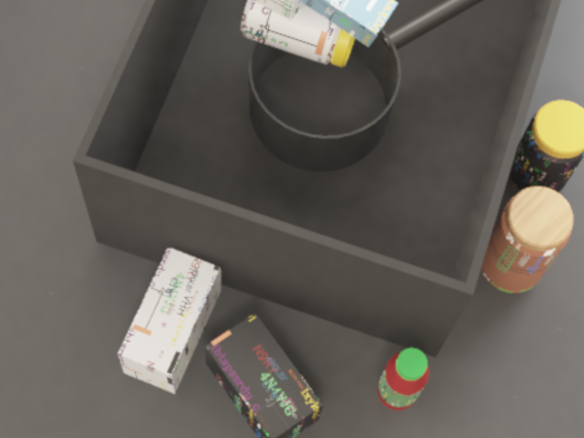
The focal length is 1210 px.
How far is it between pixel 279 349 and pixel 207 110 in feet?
1.072

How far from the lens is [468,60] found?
1.466 m

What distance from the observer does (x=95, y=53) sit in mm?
1449

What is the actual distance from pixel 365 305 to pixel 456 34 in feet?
1.341

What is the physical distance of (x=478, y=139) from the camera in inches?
56.18

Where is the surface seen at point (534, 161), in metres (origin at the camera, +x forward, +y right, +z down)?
(1.331, 0.267, -0.063)

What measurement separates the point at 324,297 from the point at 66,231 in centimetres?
31.1

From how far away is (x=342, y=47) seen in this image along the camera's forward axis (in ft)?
4.263

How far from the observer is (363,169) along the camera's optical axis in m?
1.406

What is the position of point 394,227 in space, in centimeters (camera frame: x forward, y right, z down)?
(138.0, 11.7, 1.0)

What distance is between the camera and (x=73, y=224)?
4.482 ft

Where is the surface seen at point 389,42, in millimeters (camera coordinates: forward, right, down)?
(1362, 109, -199)

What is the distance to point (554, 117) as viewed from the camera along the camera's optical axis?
1308mm

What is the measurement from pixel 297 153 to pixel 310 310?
0.587 feet

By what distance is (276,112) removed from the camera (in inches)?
56.03

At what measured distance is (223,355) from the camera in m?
1.243
